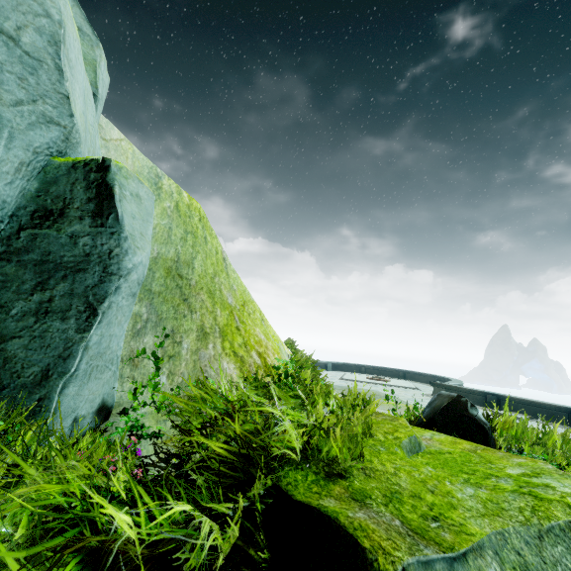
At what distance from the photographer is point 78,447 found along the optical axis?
2.62m

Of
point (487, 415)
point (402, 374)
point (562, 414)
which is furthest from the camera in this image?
point (402, 374)

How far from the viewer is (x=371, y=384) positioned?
73.7 feet

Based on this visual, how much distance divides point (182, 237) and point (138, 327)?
2.04 m

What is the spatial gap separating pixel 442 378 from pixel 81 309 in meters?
27.8

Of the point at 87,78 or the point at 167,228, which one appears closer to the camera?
the point at 87,78

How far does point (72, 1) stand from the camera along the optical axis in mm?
4992

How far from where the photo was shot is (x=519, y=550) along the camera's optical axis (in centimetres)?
142

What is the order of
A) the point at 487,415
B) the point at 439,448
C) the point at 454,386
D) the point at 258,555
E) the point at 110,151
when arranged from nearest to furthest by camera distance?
the point at 258,555 → the point at 439,448 → the point at 487,415 → the point at 110,151 → the point at 454,386

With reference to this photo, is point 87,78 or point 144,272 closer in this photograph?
point 144,272

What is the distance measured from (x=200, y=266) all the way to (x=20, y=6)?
3.64 meters

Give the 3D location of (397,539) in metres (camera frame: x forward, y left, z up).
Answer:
(1.35, -0.50, -1.13)

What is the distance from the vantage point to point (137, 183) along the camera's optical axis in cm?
385

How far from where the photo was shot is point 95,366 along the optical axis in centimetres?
316

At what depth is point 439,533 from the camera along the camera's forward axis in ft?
4.78

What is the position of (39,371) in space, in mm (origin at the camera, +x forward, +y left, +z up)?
(2822, 2148, -761)

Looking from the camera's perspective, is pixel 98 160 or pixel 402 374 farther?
pixel 402 374

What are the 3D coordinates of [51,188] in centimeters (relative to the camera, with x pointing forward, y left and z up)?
(324, 229, 95)

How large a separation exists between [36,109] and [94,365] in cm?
250

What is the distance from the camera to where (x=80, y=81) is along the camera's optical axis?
12.7 feet

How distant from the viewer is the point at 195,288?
17.9 feet

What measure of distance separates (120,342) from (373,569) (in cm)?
313

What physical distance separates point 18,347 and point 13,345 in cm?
4
